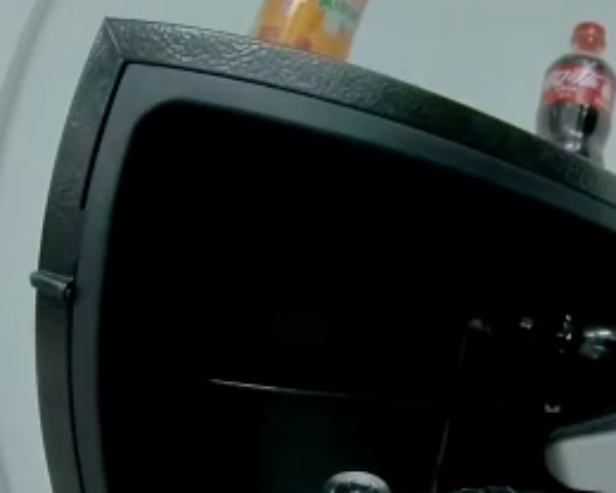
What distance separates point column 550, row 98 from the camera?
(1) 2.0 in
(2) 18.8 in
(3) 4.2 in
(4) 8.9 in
4
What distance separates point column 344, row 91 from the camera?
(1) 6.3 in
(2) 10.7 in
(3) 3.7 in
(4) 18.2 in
1
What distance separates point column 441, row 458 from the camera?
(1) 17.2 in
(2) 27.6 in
1
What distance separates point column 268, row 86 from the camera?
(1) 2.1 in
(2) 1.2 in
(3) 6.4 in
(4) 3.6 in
3
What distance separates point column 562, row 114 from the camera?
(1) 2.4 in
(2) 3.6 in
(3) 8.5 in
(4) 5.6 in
3
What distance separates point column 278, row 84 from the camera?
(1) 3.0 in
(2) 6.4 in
2
